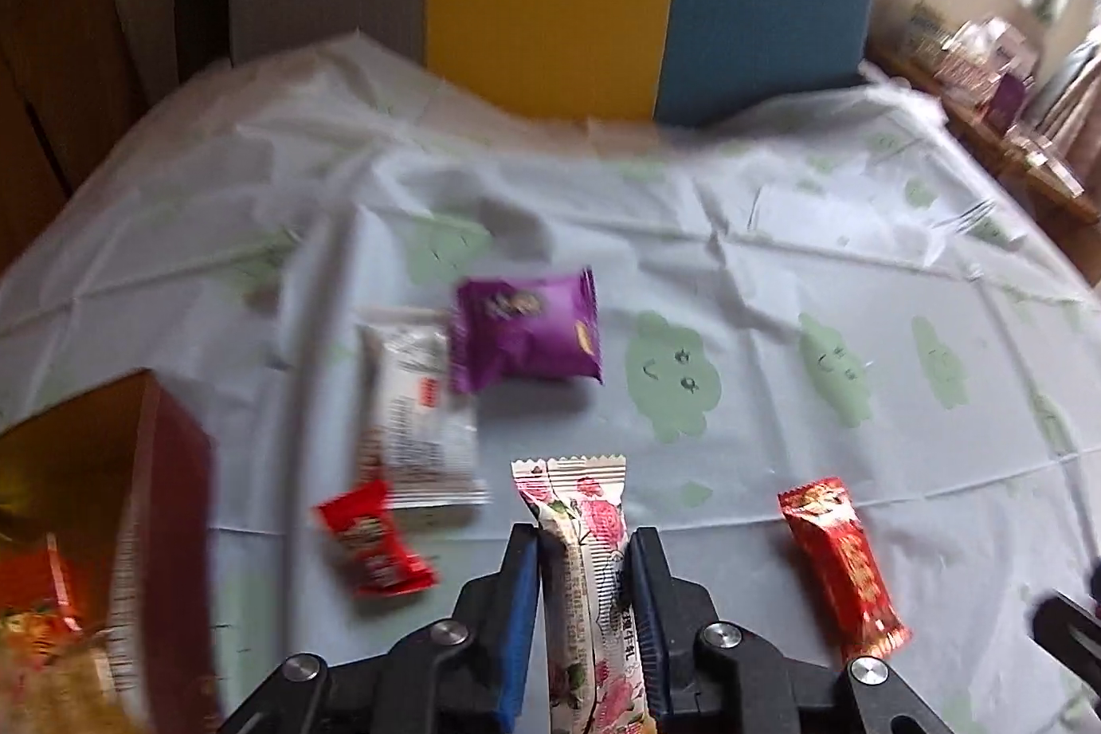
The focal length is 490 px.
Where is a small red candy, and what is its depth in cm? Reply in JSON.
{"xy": [370, 551], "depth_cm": 14.7}
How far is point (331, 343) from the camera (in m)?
0.187
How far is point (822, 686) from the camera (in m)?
0.066
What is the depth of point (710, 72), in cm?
63.4
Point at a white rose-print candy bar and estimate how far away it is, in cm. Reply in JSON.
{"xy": [592, 612], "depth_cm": 10.4}
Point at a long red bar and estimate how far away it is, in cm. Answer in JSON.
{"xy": [844, 567], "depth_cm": 16.5}
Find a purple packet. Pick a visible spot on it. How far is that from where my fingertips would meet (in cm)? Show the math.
Where the fingertips would meet: at (579, 538), depth ≈ 13.1 cm
Purple packet: at (526, 332), depth ≈ 18.7 cm
Ahead = object depth - fingertip depth = 18.7 - 13.1 = 5.6 cm
Right of the fingertips ≈ -2.1 cm
Down from the fingertips ≈ -6.5 cm
Total distance = √(ahead² + right² + down²) = √(5.6² + (-2.1)² + (-6.5)²) = 8.8 cm
